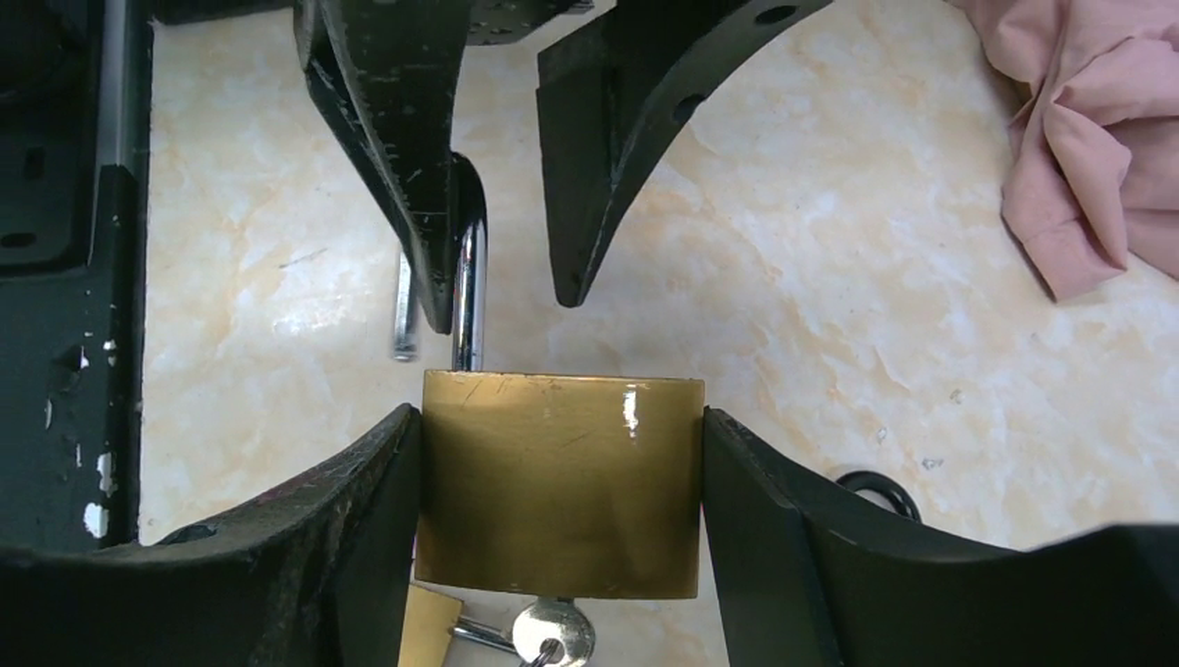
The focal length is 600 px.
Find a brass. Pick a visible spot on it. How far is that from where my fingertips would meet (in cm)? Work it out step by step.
Where the fingertips would meet: at (573, 421), depth ≈ 14.9 cm
Brass: at (562, 455), depth ≈ 13.3 cm
Ahead = object depth - fingertip depth = 13.3 - 14.9 = -1.6 cm
Right of the fingertips ≈ -0.2 cm
Down from the fingertips ≈ 0.5 cm
Straight-line distance = sqrt(ahead^2 + right^2 + down^2) = sqrt((-1.6)^2 + (-0.2)^2 + 0.5^2) = 1.7 cm
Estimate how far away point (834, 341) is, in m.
0.278
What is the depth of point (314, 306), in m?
0.244
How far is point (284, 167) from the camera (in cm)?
26.5
